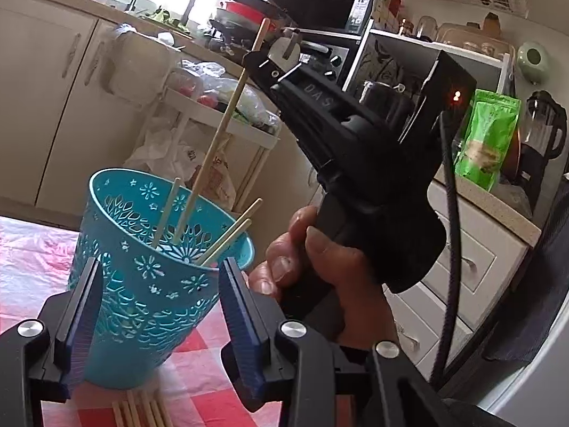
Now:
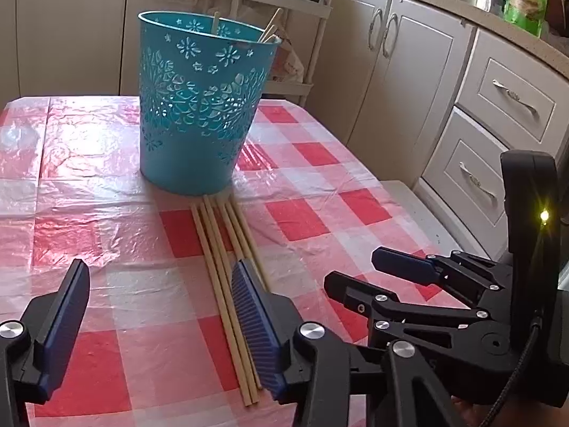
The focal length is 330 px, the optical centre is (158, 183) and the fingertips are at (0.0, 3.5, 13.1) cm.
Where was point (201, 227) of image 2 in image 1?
out of view
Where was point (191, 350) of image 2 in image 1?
out of view
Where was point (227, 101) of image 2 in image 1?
[179, 323]
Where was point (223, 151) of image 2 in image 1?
[158, 358]
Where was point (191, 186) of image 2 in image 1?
[115, 381]
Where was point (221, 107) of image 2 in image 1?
[169, 327]
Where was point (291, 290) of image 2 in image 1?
out of view
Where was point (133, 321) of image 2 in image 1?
out of view
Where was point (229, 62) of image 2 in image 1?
[194, 290]
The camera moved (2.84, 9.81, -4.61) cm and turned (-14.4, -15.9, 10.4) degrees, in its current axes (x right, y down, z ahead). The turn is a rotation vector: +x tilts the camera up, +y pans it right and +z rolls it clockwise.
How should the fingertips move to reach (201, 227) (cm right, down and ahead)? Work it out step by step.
Match in image 1: out of view, so can't triangulate
Estimated depth ≈ 28.7 cm
Right of the camera = (x - centre x) · depth / focal length = (201 - 158) · 28.7 / 330 = 3.7 cm
Down from the camera = (y - centre y) · depth / focal length = (227 - 183) · 28.7 / 330 = 3.8 cm
From the fingertips = (right, down, depth) - fingertips = (3.7, 3.8, 28.7) - (0.0, 3.5, 13.1) = (3.7, 0.3, 15.6) cm
Between the fingers? no
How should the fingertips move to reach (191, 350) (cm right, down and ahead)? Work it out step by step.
Match in image 1: out of view, so can't triangulate
Estimated depth ≈ 19.1 cm
Right of the camera ≈ 2.1 cm
Down from the camera ≈ 10.7 cm
From the fingertips = (right, down, depth) - fingertips = (2.1, 10.7, 19.1) - (0.0, 3.5, 13.1) = (2.1, 7.2, 6.0) cm
Between the fingers? no
